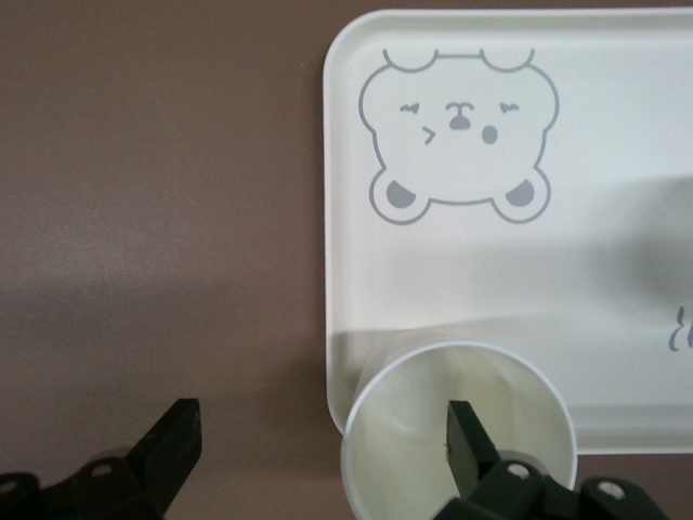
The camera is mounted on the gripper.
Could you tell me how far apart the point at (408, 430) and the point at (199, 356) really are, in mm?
about 114 millimetres
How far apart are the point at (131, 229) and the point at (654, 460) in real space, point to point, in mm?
about 302 millimetres
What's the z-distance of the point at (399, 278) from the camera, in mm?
about 215 millimetres
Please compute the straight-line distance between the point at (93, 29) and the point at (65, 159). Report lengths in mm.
about 69 millimetres
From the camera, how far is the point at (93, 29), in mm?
about 217 millimetres
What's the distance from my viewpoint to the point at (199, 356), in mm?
about 219 millimetres
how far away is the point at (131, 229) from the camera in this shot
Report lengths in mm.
about 218 millimetres
